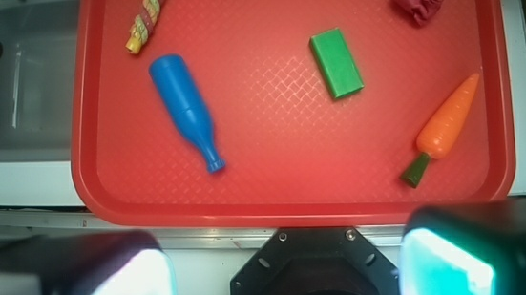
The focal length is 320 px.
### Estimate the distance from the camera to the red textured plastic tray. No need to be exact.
11 inches

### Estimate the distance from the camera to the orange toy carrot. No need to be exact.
11 inches

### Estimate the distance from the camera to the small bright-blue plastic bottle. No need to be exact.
10 inches

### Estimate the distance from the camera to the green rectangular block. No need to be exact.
11 inches

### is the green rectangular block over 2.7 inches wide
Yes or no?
no

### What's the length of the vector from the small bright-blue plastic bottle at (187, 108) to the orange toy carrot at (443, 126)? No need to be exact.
9 inches

